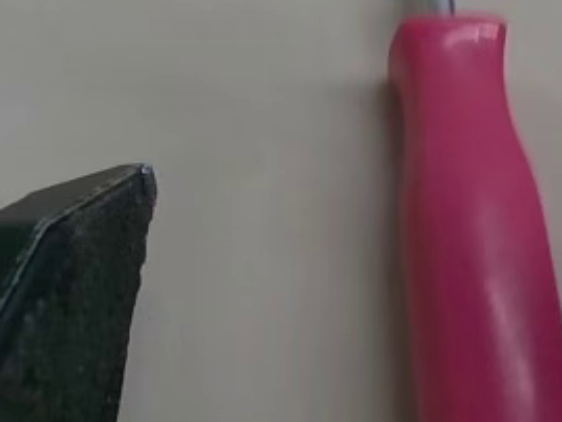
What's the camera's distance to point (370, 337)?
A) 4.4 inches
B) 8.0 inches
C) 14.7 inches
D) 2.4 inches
A
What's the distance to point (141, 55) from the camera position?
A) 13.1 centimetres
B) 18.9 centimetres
A
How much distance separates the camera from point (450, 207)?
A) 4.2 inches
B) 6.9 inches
A
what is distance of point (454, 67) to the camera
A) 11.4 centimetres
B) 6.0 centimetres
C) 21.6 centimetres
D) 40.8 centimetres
A
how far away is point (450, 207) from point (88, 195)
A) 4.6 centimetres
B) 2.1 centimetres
A
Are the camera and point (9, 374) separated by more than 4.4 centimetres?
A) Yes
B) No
A
